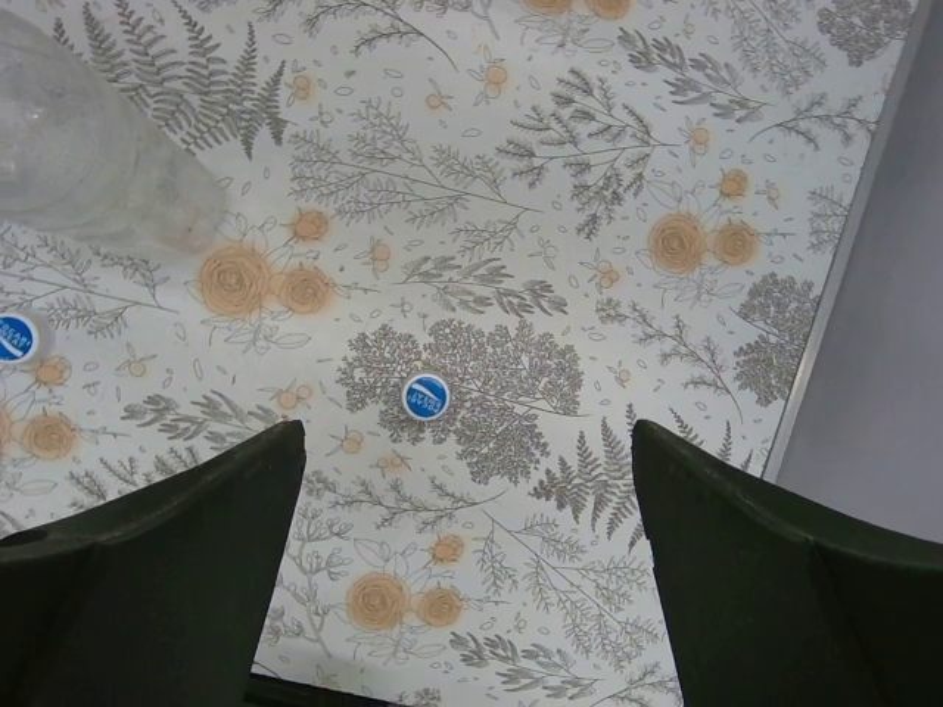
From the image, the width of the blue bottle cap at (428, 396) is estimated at 2.9 cm.
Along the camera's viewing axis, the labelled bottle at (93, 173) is 20.0 cm out.
